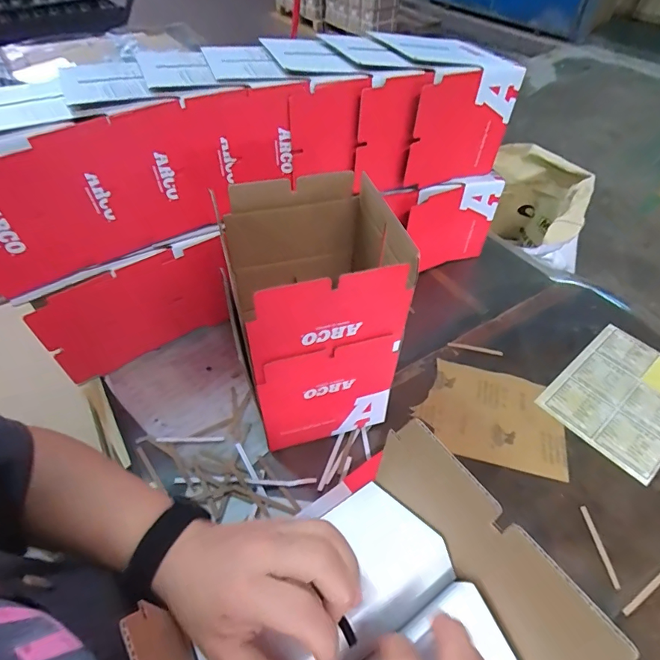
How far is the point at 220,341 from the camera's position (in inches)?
29.19

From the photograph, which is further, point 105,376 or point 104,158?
point 105,376

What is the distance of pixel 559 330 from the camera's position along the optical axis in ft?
2.526

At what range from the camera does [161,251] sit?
0.634 meters

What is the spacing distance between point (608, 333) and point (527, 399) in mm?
230

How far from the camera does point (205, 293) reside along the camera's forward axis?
718mm

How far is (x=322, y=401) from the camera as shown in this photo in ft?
1.802

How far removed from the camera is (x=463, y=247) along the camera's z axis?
0.860m

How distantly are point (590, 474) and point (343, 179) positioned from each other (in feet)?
1.750

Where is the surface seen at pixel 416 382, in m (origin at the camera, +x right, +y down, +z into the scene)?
(0.142, 0.086, 0.698)

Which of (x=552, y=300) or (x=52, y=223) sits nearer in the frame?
(x=52, y=223)

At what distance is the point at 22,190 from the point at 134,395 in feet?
1.055

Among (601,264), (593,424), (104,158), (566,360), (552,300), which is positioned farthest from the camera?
(601,264)

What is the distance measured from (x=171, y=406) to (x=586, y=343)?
713 mm

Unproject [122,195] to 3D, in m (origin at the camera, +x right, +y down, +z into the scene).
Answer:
(-0.274, -0.177, 0.563)

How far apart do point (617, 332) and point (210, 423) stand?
0.726 meters

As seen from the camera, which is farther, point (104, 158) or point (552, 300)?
point (552, 300)

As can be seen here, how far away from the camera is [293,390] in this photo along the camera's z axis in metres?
0.511

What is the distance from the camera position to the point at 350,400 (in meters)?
0.567

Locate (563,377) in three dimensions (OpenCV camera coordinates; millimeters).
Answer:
(387, 80, 705)

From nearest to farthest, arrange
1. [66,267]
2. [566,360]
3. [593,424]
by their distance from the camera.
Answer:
[66,267], [593,424], [566,360]

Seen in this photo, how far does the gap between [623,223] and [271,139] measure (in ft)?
7.330

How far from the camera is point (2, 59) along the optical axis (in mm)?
1908
